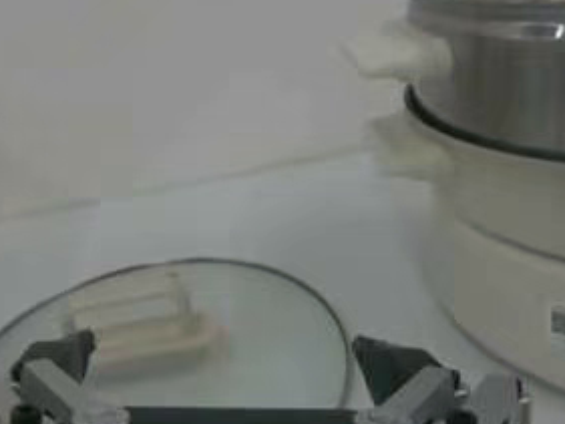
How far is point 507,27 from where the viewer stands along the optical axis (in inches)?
12.23

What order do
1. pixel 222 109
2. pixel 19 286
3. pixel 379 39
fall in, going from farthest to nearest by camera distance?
pixel 222 109 > pixel 19 286 > pixel 379 39

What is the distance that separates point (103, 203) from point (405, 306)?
0.367 meters

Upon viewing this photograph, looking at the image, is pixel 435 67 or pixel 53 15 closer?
pixel 435 67

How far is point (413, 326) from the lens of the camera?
46.5 cm

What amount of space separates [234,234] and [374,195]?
0.447 ft

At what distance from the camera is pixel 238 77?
0.682 m

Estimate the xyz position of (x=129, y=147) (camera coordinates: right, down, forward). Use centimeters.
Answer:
(-16.6, -7.0, 69.9)

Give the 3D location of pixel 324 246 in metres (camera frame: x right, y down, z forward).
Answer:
(0.033, 0.028, 0.567)

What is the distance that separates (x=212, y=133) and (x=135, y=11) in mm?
150

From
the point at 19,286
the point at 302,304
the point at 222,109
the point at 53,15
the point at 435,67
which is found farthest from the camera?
the point at 222,109

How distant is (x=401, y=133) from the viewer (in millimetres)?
411

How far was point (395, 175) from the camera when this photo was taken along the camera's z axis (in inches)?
15.50

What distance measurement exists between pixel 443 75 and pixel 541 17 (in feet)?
0.220

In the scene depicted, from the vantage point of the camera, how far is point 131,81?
0.670 metres

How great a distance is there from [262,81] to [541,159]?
1.340 feet

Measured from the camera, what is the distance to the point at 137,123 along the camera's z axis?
0.689 meters

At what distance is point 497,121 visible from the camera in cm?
33.7

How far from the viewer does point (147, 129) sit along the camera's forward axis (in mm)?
694

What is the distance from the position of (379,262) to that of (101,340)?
0.752ft

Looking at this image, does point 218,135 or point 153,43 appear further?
point 218,135

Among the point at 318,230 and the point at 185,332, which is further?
the point at 318,230

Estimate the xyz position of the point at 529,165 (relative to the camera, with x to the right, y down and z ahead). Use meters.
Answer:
(0.115, -0.022, 0.328)
